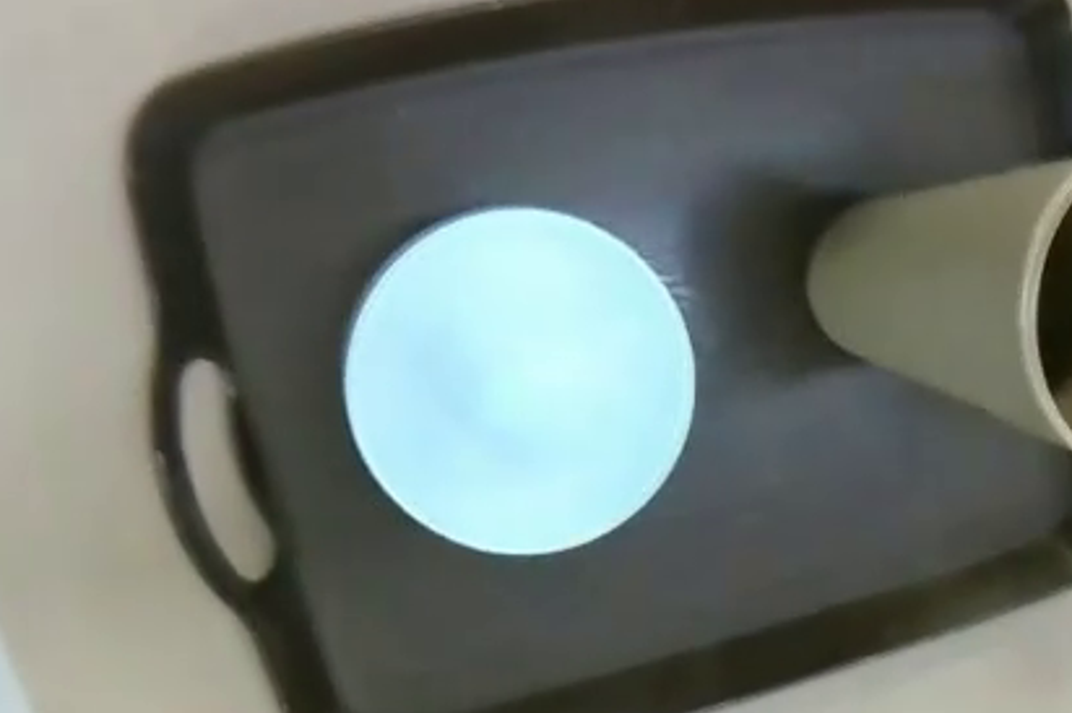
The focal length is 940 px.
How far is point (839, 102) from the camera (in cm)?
38.2
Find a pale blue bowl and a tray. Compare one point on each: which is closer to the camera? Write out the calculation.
Pale blue bowl: pixel (516, 378), depth ≈ 31.6 cm
Tray: pixel (846, 513), depth ≈ 43.4 cm
Compare the depths: 31.6 < 43.4
Closer: pale blue bowl
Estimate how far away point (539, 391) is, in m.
0.318
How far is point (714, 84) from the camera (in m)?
0.362
